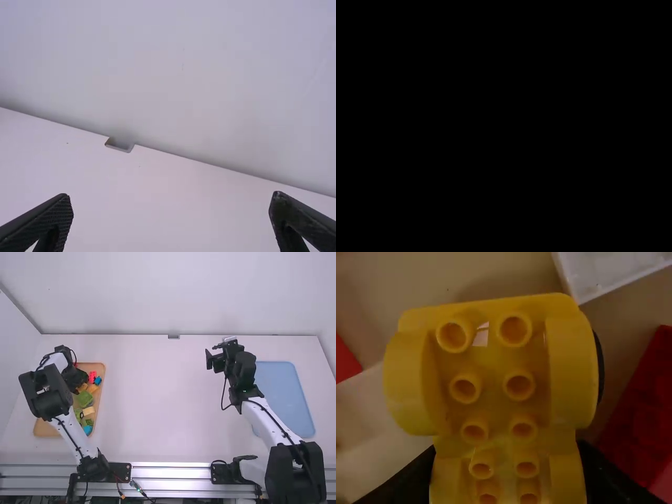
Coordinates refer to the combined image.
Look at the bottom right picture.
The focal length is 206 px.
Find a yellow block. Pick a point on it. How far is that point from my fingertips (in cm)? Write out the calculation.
Where the fingertips would meet: at (509, 454), depth ≈ 9.5 cm
Yellow block: at (491, 364), depth ≈ 6.0 cm
Ahead = object depth - fingertip depth = 6.0 - 9.5 = -3.5 cm
Right of the fingertips ≈ -0.6 cm
Down from the fingertips ≈ -3.9 cm
Straight-line distance = √(ahead² + right² + down²) = √((-3.5)² + (-0.6)² + (-3.9)²) = 5.3 cm
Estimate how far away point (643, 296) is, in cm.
7.0
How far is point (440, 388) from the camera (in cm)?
6.2
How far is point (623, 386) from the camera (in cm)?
8.5
